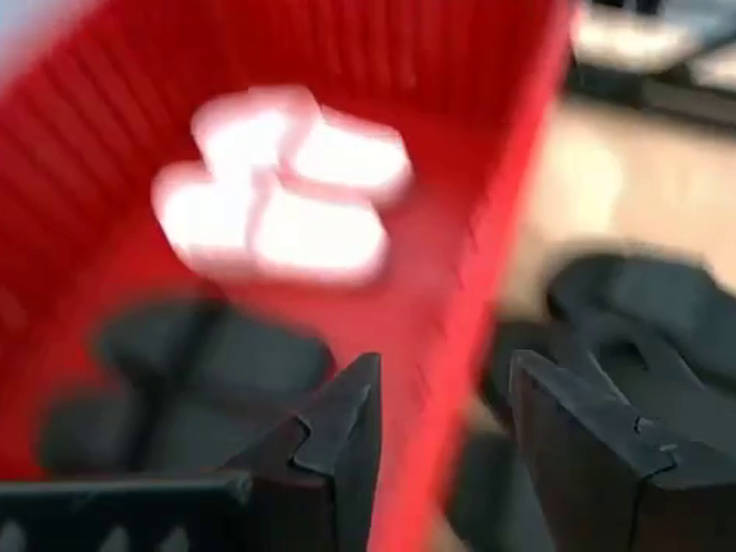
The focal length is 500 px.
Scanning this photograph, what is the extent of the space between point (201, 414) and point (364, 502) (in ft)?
1.271

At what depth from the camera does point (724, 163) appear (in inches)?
21.44

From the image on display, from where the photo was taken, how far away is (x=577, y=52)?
2.126ft

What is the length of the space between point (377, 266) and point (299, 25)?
301 millimetres

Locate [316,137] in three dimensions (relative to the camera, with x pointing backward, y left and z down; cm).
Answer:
(-58.0, 5.9, -16.0)

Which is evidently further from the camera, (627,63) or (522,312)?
(627,63)

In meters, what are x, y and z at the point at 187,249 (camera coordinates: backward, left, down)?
(-0.522, 0.184, -0.027)

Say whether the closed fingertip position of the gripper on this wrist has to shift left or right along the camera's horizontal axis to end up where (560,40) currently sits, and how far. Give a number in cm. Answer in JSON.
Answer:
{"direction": "right", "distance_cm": 13.2}

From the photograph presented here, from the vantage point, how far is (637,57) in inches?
24.82

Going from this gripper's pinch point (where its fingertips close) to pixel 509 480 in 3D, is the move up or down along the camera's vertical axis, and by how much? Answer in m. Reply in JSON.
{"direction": "down", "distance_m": 0.135}

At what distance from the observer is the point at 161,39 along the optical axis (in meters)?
0.540

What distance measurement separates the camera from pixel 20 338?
1.597 ft

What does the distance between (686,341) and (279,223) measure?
0.398 metres

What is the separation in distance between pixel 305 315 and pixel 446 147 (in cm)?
26.2

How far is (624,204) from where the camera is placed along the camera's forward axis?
0.532 metres

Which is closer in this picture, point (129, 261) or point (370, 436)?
point (370, 436)

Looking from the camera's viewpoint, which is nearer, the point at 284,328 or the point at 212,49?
the point at 284,328

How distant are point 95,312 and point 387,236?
1.022 ft

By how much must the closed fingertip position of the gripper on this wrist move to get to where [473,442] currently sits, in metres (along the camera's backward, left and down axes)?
(-0.293, -0.069, 0.117)

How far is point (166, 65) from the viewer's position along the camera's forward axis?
554 mm

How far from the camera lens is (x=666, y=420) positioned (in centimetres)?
39.6

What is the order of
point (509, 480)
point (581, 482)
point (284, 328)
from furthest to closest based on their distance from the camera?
point (284, 328) > point (509, 480) > point (581, 482)

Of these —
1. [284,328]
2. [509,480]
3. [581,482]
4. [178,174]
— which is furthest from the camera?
[178,174]

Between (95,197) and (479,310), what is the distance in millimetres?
431

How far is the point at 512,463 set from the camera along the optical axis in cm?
38.0

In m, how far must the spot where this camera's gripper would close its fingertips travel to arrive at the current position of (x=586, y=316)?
0.371

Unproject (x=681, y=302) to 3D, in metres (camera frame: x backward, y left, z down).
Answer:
(-0.422, -0.279, 0.024)
